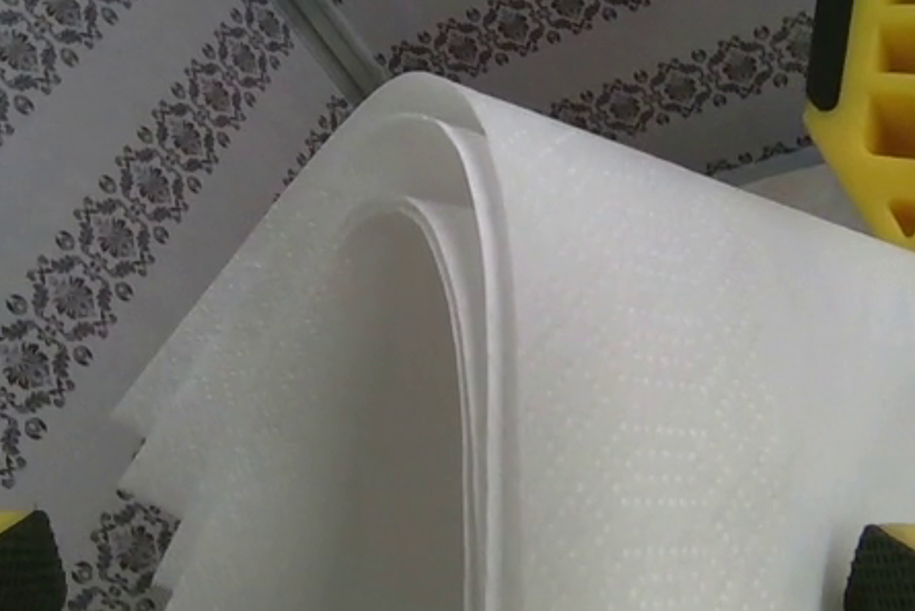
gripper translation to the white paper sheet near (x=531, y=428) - 1 cm right; 2 cm up; 0 cm back
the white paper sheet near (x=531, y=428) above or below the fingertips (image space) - above
